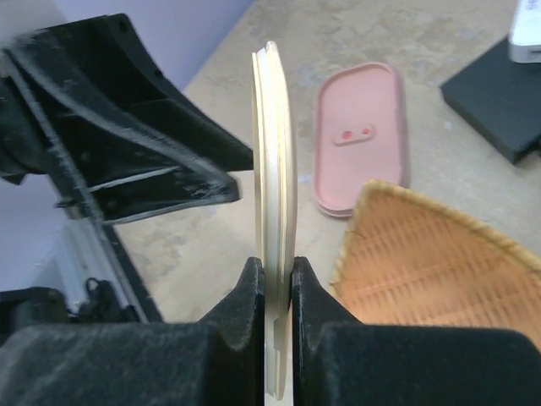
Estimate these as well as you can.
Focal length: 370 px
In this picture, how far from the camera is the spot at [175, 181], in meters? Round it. 0.20 m.
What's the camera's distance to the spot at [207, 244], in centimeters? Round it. 47 cm.
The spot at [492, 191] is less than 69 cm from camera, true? Yes.
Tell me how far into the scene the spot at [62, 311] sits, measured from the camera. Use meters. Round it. 0.41 m.
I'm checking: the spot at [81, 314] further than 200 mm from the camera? Yes.
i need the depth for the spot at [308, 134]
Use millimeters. 446 mm.
